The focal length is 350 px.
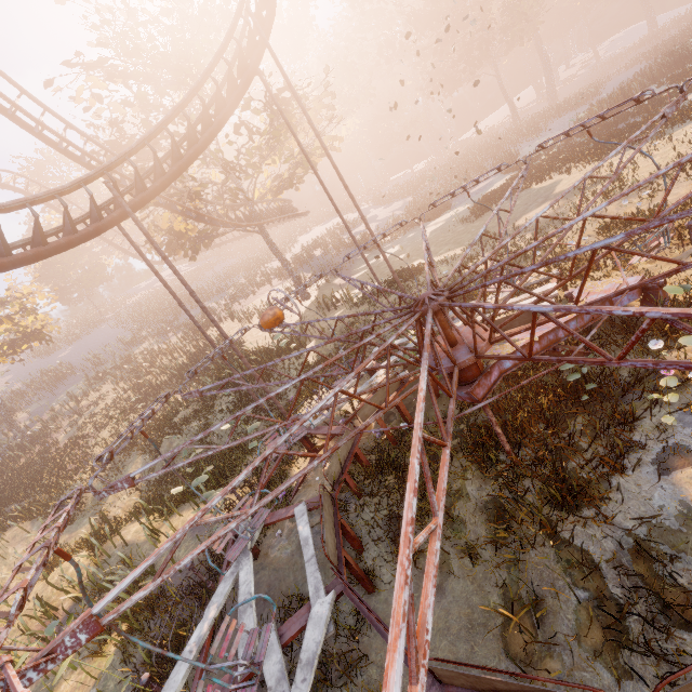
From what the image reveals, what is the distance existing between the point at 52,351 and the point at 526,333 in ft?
196

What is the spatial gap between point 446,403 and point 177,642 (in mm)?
7392

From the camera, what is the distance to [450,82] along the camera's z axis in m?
48.4

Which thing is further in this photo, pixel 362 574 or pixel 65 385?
pixel 65 385

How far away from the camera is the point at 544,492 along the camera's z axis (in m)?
5.25

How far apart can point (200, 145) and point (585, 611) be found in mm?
15538

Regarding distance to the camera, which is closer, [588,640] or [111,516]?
[588,640]

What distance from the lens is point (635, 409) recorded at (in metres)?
5.22

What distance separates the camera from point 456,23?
4319cm

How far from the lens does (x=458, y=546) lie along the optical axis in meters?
5.27

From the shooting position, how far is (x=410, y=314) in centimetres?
484

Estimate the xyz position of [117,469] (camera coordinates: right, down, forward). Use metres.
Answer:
(-11.12, 6.02, 16.83)

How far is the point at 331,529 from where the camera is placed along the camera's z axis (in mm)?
5773

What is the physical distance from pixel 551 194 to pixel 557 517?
682 inches

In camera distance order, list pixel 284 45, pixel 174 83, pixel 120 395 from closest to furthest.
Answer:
1. pixel 174 83
2. pixel 120 395
3. pixel 284 45

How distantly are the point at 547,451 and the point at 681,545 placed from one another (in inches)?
67.0

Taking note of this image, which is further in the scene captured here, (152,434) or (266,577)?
(152,434)

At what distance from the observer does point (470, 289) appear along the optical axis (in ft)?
14.3

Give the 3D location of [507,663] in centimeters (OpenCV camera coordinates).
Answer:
(202, 397, 432)

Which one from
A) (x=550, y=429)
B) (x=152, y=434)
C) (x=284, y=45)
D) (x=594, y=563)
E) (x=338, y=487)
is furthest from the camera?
(x=284, y=45)

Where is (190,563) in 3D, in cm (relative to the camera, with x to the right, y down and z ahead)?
(-328, 461, 732)

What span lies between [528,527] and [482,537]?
0.79 metres

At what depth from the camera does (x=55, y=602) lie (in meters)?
10.8
